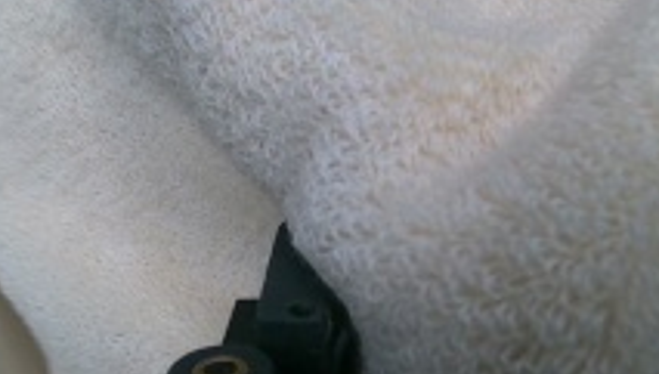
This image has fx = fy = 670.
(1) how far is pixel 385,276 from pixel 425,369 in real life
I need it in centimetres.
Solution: Approximately 1.1 cm.
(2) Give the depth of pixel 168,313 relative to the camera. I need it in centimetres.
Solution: Approximately 12.1 cm.
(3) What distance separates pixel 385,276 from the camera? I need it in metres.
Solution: Approximately 0.076 m.
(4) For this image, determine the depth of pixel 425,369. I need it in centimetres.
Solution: Approximately 7.3 cm.
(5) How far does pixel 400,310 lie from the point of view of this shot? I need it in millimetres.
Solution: Approximately 75 mm.
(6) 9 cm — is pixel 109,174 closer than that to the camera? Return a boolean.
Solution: False
